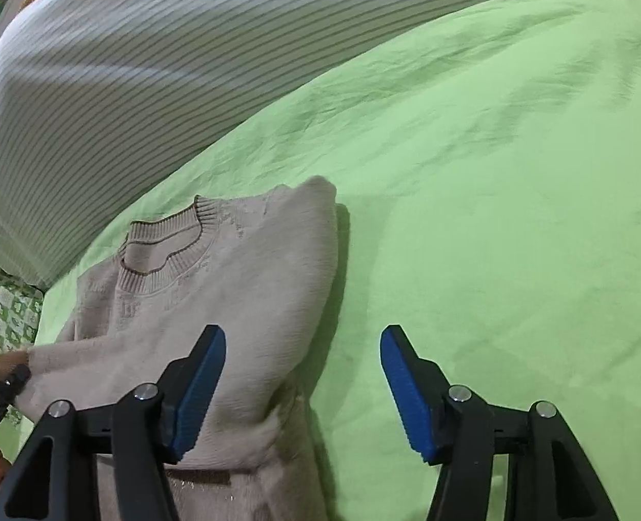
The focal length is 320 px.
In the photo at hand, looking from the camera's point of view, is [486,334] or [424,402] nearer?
[424,402]

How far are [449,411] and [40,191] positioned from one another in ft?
1.60

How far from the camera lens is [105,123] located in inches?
10.24

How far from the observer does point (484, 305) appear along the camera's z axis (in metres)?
0.13

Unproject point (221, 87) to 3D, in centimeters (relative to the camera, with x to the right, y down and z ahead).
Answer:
(-9.5, -16.8, 26.5)

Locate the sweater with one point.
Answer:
(243, 290)

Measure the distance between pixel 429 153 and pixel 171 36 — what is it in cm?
25.3

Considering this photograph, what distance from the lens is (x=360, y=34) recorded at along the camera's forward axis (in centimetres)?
24.0

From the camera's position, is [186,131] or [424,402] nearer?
[424,402]

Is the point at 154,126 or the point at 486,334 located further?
the point at 154,126

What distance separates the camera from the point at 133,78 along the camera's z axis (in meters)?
0.24

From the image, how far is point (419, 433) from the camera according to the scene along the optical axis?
73mm

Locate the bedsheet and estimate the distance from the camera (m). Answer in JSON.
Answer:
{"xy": [510, 218], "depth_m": 0.136}

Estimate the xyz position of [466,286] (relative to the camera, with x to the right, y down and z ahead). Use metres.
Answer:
(0.068, 0.012, 0.136)

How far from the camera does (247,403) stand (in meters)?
0.14

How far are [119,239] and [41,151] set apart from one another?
0.17 m

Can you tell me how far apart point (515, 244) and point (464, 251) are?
0.03 meters

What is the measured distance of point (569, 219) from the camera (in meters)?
0.12

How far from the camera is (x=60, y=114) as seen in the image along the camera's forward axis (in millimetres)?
238
